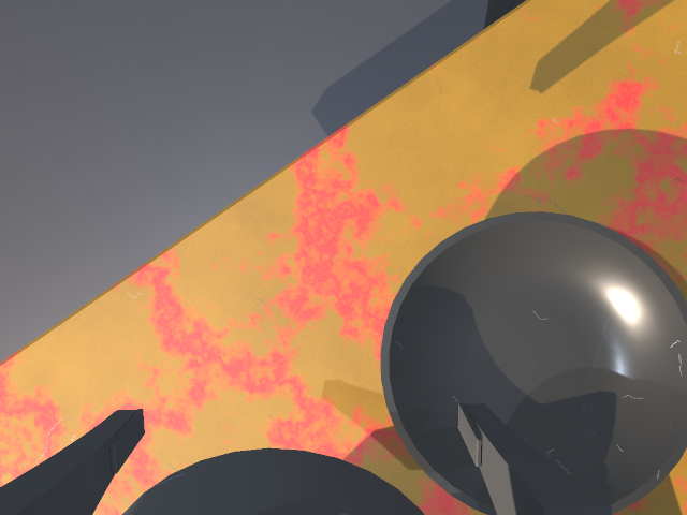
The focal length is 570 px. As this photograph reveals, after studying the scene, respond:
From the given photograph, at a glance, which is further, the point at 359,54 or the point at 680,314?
the point at 359,54

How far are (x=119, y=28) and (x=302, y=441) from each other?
3.999ft

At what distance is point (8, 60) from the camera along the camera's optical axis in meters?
1.244

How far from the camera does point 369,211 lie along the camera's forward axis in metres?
0.228

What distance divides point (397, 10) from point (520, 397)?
1.047 metres

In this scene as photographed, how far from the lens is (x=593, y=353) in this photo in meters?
0.206

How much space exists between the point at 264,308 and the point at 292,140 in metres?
0.929

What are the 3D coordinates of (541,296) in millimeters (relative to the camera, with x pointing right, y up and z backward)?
(74, -15, -211)

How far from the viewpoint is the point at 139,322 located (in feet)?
0.789

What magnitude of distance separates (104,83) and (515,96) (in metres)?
1.175

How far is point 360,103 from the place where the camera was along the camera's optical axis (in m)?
1.106

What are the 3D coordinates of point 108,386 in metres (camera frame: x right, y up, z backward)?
(-0.100, -0.055, -0.240)

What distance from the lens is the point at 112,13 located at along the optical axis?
121.1 cm

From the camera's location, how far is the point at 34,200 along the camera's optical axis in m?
1.206

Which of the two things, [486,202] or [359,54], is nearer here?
[486,202]

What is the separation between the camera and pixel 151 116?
3.860 feet
